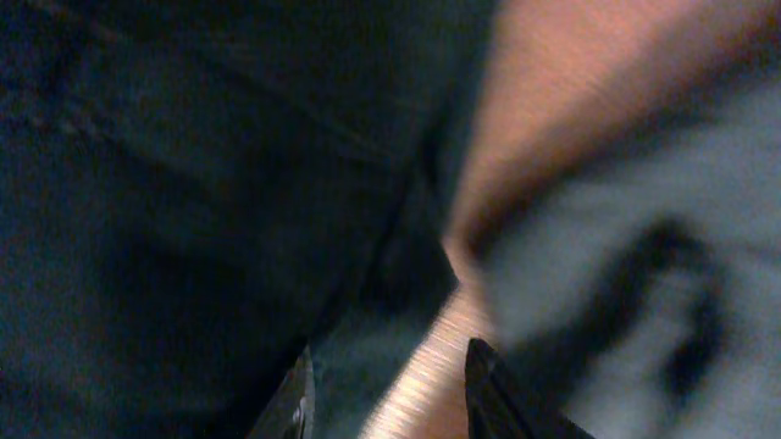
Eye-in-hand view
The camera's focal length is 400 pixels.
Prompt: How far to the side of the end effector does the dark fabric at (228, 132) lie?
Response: 1.7 inches to the left

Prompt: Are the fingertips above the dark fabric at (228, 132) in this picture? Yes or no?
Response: No

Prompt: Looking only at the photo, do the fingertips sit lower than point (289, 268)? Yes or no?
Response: Yes

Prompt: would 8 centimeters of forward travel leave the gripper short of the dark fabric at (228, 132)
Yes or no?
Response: No

